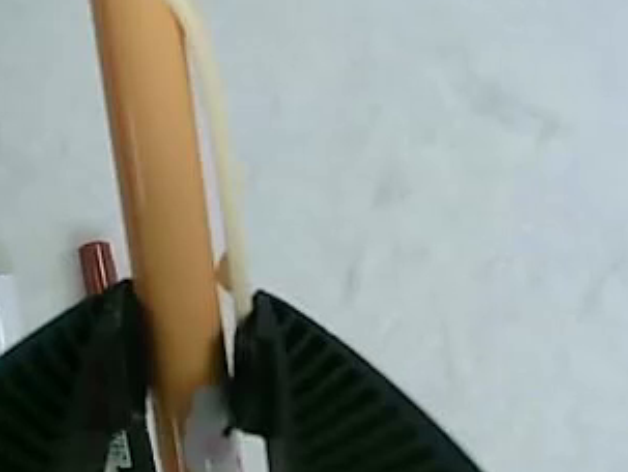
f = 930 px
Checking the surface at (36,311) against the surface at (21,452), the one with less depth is the surface at (21,452).
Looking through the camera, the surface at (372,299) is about 10.8 inches away.
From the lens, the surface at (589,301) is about 11.3 inches away.
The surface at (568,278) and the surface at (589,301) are 0.4 inches apart.
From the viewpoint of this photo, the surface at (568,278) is 11.2 inches away.
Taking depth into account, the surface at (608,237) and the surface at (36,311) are 6.6 inches apart.
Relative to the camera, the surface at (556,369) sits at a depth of 11.2 inches.
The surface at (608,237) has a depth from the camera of 11.3 inches.
